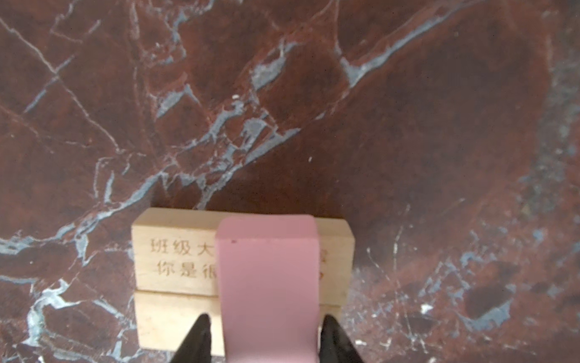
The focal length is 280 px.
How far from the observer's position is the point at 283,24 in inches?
3.47

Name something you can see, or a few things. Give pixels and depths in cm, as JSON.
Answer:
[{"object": "pink oblong wooden block", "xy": [269, 282], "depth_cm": 8.1}]

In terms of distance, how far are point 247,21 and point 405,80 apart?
54mm

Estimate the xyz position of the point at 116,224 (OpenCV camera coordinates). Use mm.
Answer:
(-69, 16, 108)

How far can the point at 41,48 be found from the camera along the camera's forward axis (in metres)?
0.09

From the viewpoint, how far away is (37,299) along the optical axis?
0.12 meters

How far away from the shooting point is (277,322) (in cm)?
8.5

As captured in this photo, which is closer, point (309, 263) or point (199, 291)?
point (309, 263)

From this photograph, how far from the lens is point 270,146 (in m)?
0.10

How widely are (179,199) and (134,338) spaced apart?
6.9 centimetres

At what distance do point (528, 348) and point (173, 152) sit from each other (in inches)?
6.20

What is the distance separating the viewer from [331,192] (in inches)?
4.16

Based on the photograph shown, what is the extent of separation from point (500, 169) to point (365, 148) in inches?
1.82

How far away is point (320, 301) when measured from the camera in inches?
4.01

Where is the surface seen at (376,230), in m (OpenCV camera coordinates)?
(0.031, 0.017, 0.111)

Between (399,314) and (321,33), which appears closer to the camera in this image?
(321,33)

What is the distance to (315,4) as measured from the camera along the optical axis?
0.285 ft

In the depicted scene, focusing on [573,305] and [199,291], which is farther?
[573,305]
